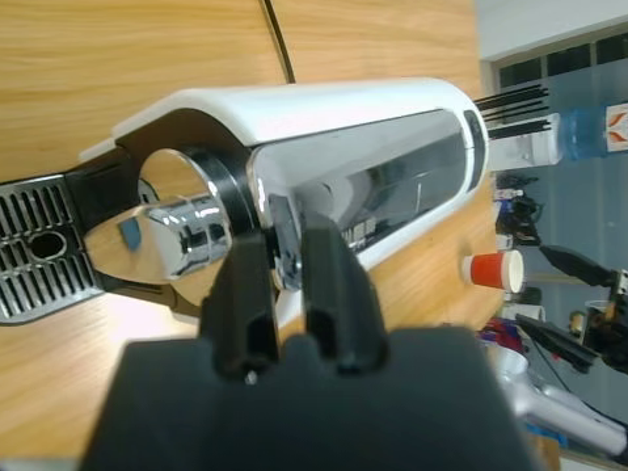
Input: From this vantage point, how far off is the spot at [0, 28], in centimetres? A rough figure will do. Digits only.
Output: 24
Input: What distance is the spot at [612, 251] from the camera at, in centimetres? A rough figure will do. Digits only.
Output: 298
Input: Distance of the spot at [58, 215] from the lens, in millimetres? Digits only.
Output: 239
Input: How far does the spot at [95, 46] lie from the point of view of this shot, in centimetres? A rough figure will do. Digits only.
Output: 28
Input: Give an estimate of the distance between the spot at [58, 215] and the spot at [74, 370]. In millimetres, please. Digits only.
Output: 115
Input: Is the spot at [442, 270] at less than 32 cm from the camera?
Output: nope
